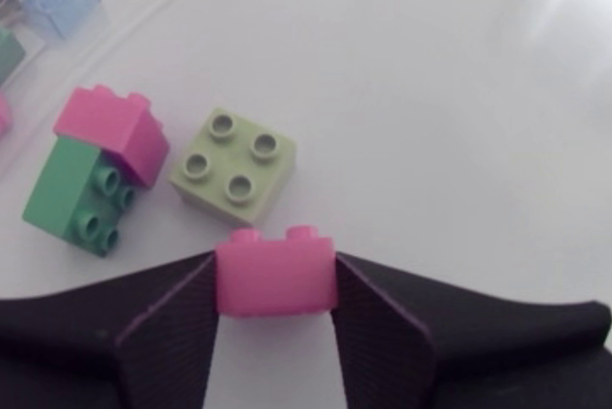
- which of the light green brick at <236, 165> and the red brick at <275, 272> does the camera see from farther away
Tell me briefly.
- The light green brick.
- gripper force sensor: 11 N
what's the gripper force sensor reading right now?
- the gripper force sensor reads 11 N.
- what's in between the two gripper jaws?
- a pink toy brick
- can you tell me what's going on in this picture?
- a dark gripper is holding a pink toy brick above a white surface, with a few green and pink bricks nearby and part of a clear container with more bricks in the top left corner.
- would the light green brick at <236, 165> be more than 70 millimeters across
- no
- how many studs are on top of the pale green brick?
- four
